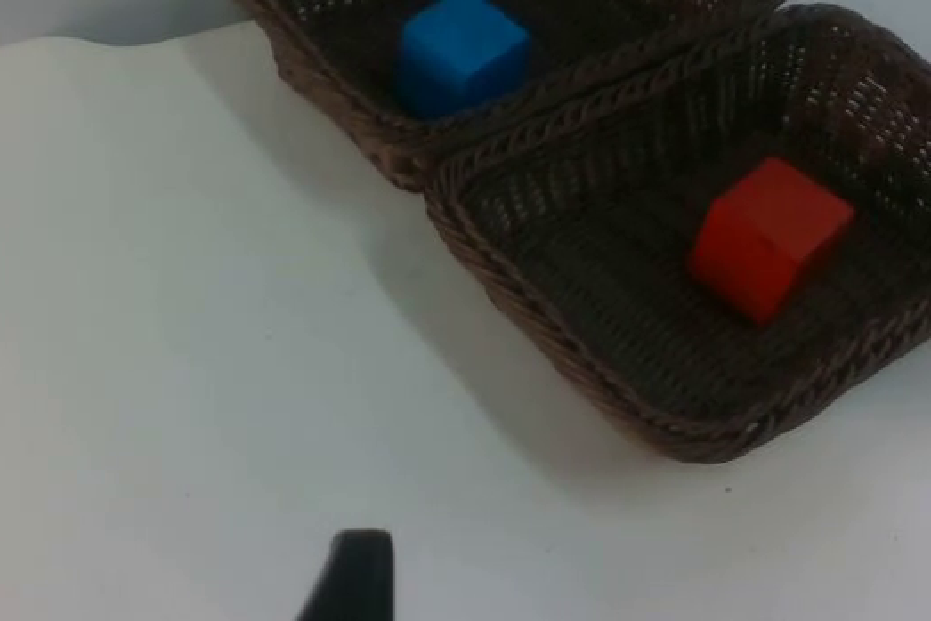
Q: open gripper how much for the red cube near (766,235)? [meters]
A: 0.069 m
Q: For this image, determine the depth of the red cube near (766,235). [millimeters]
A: 502 mm
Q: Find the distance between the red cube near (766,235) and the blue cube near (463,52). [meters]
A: 0.180 m
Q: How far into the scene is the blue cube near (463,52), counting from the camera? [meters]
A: 0.571 m
